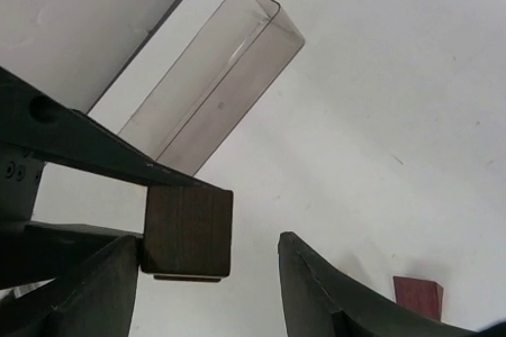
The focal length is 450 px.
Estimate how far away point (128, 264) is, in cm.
13.7
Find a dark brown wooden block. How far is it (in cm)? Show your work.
Location: (417, 294)
Edge pixels: (395, 295), (440, 301)
Span in the image = sqrt((440 - 395)^2 + (301 - 295)^2) = 45 px
Real span: about 3.0 cm
Distance = focal length * real span / span in the image = 450 * 3.0 / 45 = 30.0 cm
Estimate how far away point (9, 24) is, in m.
0.611
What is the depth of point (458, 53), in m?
0.369
